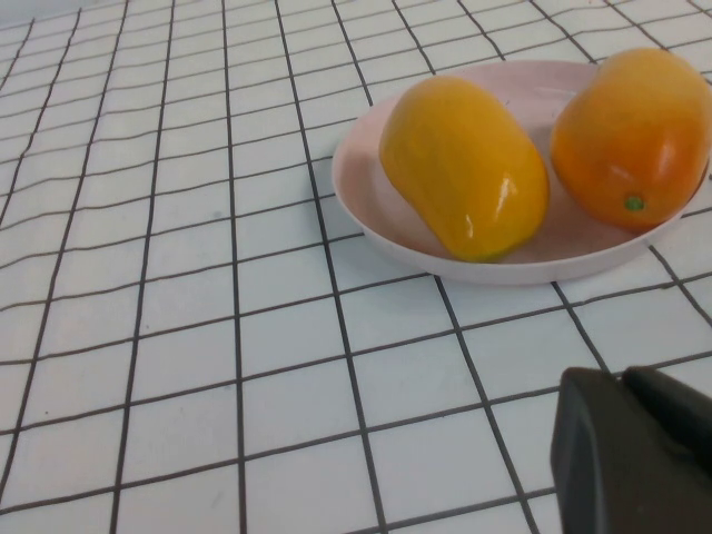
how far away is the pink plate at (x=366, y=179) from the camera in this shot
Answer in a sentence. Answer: The z-distance from the camera to the pink plate at (x=366, y=179) is 0.372 m.
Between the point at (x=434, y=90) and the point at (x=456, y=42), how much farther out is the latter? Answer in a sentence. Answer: Taking the point at (x=434, y=90) as the reference, the point at (x=456, y=42) is farther away by 0.175 m.
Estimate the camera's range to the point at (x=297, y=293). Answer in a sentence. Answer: Measured from the camera, the point at (x=297, y=293) is 0.327 m away.
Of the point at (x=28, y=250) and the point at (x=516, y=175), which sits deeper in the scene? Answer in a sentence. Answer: Depth comparison of the point at (x=28, y=250) and the point at (x=516, y=175): the farther is the point at (x=28, y=250).
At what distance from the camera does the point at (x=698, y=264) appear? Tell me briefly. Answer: The point at (x=698, y=264) is at a depth of 0.296 m.
